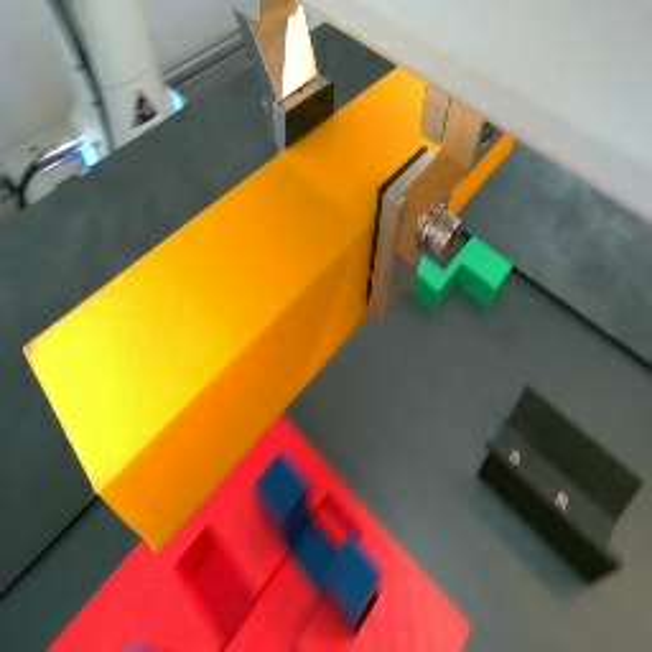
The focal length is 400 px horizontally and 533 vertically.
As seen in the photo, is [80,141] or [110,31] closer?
[110,31]

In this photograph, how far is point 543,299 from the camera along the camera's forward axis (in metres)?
0.528

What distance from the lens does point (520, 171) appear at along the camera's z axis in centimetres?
53.6

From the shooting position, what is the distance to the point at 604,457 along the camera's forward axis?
15.25 inches

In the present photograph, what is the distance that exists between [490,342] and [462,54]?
0.474 metres

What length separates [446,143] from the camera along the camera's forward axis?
0.356 feet

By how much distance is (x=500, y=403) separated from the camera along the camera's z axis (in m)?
0.454

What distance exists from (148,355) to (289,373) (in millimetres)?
44

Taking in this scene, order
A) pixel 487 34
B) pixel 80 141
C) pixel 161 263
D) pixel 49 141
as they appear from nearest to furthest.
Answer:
pixel 487 34 < pixel 161 263 < pixel 80 141 < pixel 49 141

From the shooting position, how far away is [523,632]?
34.8cm

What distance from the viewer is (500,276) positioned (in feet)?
1.661

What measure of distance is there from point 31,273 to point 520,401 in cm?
49.3

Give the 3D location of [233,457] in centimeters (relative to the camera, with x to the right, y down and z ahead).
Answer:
(-2.7, 3.1, 12.7)

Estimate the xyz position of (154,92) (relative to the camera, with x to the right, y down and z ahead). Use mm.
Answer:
(-219, -236, 528)

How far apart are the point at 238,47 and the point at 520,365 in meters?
0.755

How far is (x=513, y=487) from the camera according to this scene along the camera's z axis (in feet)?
1.250

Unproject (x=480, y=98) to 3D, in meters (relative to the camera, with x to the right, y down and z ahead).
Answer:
(0.027, -0.029, 0.065)

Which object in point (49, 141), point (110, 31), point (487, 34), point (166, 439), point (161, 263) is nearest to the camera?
point (487, 34)

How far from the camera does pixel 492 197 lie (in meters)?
0.557

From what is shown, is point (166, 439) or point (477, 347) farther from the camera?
point (477, 347)

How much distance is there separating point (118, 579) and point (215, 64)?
30.62 inches

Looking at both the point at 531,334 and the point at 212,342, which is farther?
the point at 531,334

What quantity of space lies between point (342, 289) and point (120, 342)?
6.8 cm
